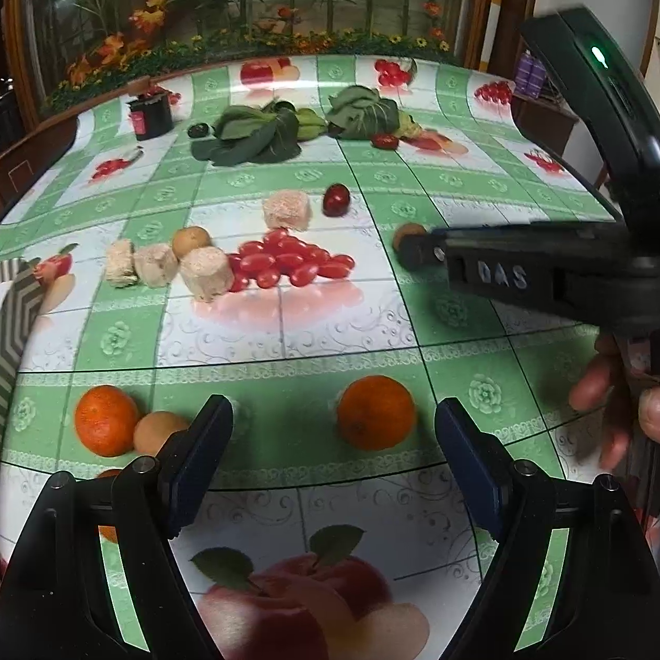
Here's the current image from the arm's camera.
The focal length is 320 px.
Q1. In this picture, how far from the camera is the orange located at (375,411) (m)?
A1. 0.117 m.

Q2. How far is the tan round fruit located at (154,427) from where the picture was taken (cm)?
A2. 10.5 cm.

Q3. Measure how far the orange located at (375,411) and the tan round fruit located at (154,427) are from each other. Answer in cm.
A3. 8.6 cm.

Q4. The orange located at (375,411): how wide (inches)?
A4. 1.2 in.

